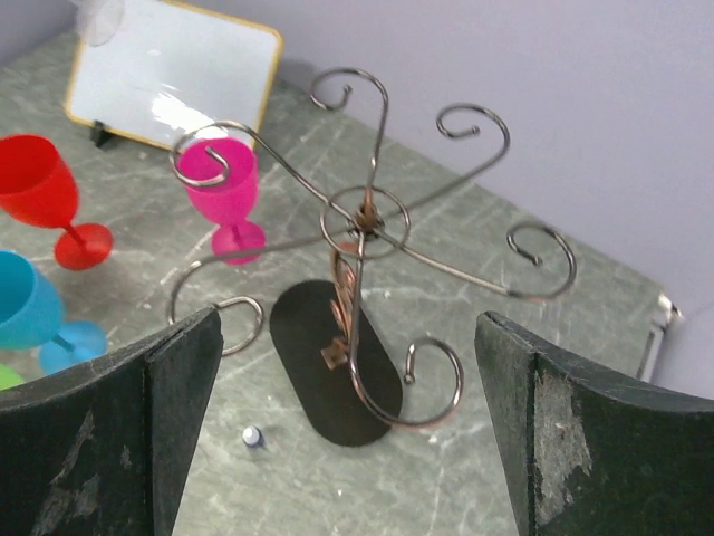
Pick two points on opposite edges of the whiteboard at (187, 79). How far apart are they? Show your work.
Physical span ≈ 30.2 cm
Endpoints: (77, 48), (265, 102)
Span in the image = √((265 − 77)² + (102 − 48)²) = 196 px
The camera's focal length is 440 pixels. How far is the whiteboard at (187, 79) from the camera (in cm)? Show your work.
Distance = focal length × physical span / span in the image = 440 × 30.2 / 196 = 67.8 cm
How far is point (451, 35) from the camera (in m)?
0.56
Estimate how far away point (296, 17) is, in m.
0.67
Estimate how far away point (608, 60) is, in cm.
47.4
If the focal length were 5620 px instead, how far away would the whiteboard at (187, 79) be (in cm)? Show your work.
Distance = focal length × physical span / span in the image = 5620 × 30.2 / 196 = 865.9 cm
